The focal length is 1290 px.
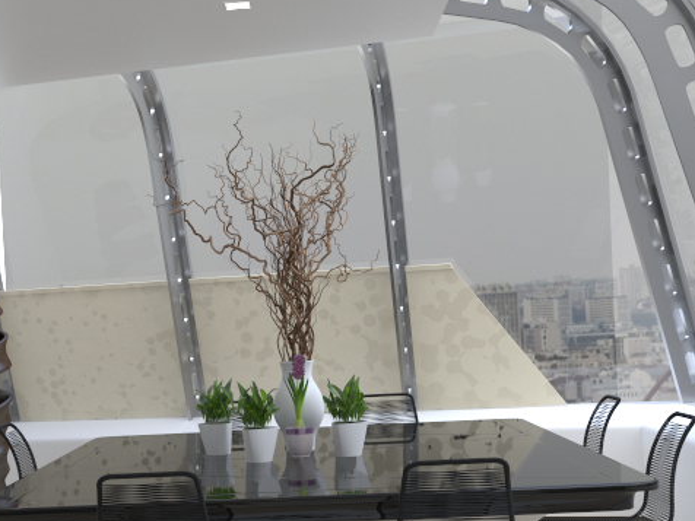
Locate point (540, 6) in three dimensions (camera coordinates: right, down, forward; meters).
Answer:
(1.11, -1.46, 7.85)

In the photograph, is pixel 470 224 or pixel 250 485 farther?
pixel 470 224

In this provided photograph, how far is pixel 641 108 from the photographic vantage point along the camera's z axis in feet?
26.9

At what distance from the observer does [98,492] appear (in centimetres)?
414

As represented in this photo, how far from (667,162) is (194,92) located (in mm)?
3069

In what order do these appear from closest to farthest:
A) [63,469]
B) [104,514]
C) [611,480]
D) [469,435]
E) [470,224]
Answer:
[104,514] → [611,480] → [63,469] → [469,435] → [470,224]

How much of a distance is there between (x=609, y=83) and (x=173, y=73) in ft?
9.16

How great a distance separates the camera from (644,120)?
8.21 meters

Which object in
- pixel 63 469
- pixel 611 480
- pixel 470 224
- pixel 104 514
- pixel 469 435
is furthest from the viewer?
pixel 470 224

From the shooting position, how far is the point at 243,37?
274 inches

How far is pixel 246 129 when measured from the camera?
8859mm

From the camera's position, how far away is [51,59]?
7153mm

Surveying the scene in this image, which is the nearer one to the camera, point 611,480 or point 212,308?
point 611,480

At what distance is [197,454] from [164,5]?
7.04 feet

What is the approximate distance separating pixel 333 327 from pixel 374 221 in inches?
31.3

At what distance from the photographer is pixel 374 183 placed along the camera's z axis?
8789 mm

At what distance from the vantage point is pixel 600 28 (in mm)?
8017

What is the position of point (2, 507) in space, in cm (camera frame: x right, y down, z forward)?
(-125, 89, 456)

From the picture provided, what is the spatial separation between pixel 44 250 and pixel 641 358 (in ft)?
14.0

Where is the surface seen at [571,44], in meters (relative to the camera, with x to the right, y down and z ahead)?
(1.31, -1.27, 8.01)

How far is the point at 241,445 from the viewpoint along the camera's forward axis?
259 inches

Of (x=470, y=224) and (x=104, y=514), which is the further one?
(x=470, y=224)

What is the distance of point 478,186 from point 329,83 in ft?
3.87
